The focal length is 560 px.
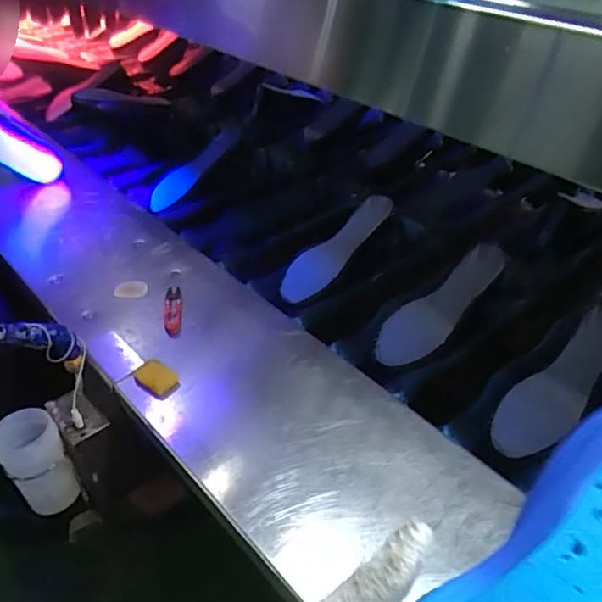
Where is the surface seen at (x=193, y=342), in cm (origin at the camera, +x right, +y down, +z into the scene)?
(-14.4, 5.6, 75.3)

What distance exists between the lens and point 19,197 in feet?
3.446

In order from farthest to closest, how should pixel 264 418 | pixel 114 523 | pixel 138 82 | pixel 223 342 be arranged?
pixel 138 82, pixel 114 523, pixel 223 342, pixel 264 418

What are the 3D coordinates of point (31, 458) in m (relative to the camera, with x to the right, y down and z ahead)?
(-0.327, 0.191, 0.684)

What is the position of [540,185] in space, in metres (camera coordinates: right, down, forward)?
(0.506, -0.244, 1.187)

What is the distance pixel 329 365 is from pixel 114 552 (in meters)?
0.866

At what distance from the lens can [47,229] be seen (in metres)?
1.006

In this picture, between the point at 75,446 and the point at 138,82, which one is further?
the point at 138,82

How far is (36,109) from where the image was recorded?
1.643 meters

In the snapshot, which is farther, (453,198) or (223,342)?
(453,198)

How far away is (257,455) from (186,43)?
1.600 m

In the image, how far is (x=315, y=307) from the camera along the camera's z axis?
0.866m

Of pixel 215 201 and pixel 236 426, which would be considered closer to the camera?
pixel 236 426

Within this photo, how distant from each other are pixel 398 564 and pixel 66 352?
0.557 metres

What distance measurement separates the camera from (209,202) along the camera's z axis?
1100 mm

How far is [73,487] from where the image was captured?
2.431ft

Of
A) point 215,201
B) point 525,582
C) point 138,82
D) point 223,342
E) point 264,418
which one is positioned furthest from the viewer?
point 138,82

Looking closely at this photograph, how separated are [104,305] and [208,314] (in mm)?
156

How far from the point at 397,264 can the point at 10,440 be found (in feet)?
2.034

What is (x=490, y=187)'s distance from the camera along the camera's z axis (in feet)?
4.138

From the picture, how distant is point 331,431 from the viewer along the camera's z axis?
62.6cm

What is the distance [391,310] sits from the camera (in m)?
0.823

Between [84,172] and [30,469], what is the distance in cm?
73.8
